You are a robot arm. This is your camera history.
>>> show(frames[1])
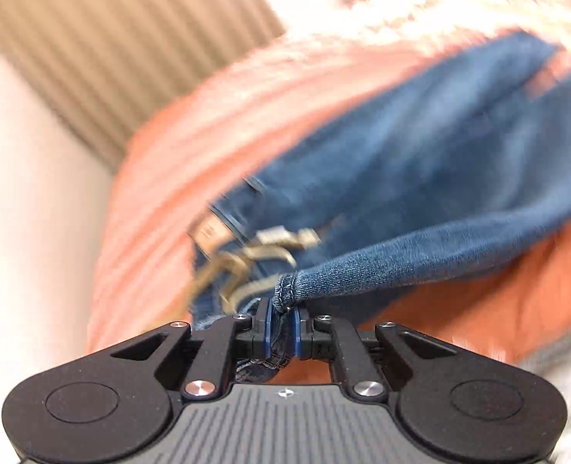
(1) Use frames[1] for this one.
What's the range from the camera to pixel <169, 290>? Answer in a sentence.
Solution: The distance from the camera to pixel <169, 290> comes out to 41.6 centimetres.
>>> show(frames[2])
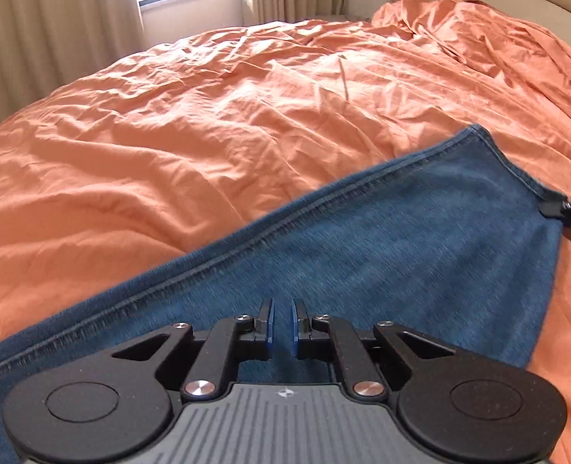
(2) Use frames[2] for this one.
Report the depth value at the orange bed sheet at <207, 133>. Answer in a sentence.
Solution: The orange bed sheet at <207, 133> is at a depth of 30.7 centimetres.
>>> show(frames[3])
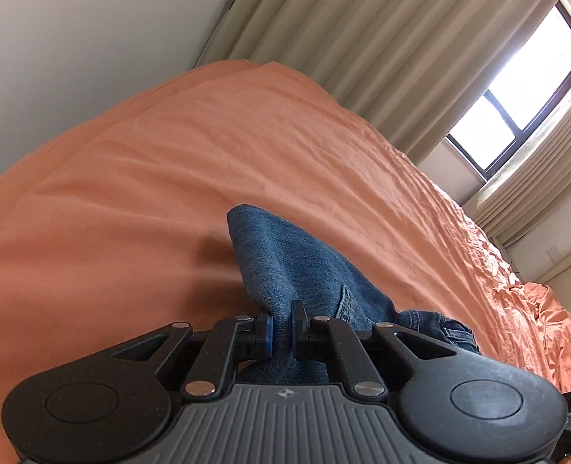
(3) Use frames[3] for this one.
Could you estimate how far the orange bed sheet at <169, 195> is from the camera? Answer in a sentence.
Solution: Relative to the camera, the orange bed sheet at <169, 195> sits at a depth of 27.0 centimetres.
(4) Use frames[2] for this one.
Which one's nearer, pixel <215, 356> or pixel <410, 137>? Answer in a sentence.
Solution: Of pixel <215, 356> and pixel <410, 137>, the one in front from the camera's view is pixel <215, 356>.
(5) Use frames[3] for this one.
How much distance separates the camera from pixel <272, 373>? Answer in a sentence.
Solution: Pixel <272, 373> appears at a camera distance of 11.9 centimetres.
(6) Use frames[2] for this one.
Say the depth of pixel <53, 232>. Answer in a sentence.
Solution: Looking through the camera, pixel <53, 232> is about 22.7 centimetres away.
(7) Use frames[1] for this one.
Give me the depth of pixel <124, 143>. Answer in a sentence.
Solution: Pixel <124, 143> is at a depth of 170.6 centimetres.
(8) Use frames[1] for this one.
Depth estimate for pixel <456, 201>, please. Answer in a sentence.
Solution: Measured from the camera, pixel <456, 201> is 28.1 centimetres away.
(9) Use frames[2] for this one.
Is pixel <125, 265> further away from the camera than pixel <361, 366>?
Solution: yes
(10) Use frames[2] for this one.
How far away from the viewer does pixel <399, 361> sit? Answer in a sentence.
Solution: The distance from the camera to pixel <399, 361> comes out to 7.3 centimetres.
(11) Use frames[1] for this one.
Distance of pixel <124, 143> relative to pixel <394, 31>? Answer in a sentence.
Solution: The direct distance between pixel <394, 31> and pixel <124, 143> works out to 177.9 centimetres.
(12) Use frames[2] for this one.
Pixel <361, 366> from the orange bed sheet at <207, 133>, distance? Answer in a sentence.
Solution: The straight-line distance between pixel <361, 366> and the orange bed sheet at <207, 133> is 30.1 centimetres.
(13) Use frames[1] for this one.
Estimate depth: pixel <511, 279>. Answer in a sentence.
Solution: Along the camera's viewing axis, pixel <511, 279> is 21.4 centimetres out.
